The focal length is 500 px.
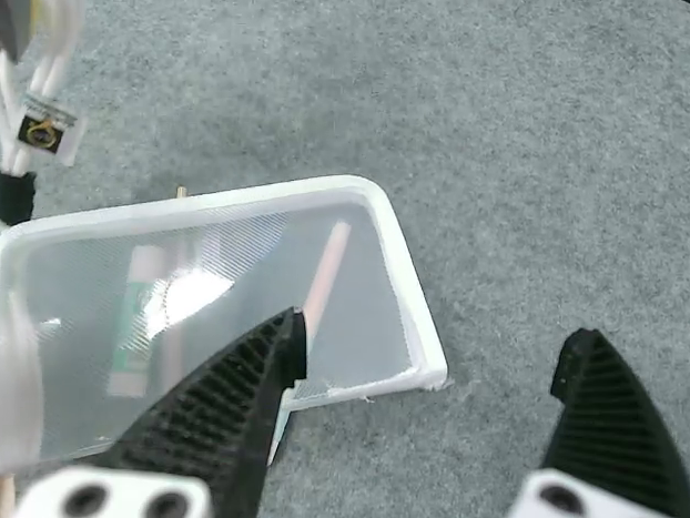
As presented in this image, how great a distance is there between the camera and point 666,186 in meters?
0.332

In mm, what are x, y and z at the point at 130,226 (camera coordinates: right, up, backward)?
(-80, 12, -186)

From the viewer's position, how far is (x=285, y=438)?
10.33 inches

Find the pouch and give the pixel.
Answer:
(411, 311)

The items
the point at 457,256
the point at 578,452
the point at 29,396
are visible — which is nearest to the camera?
the point at 578,452

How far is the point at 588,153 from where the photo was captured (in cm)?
33.6

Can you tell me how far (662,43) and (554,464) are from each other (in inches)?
16.47

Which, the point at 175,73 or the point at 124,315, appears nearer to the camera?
the point at 124,315

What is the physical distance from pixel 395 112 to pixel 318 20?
0.092 m

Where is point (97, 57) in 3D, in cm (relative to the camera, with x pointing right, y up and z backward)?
(-16.6, 13.5, -33.4)

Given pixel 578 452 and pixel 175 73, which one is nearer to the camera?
pixel 578 452

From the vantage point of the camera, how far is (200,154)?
31.5 centimetres

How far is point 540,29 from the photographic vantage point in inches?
14.59

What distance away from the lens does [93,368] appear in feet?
0.572

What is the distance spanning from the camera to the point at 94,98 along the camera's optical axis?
12.71 inches

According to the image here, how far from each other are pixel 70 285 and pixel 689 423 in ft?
1.041

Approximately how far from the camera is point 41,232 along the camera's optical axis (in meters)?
0.177

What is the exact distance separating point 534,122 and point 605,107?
2.14 inches
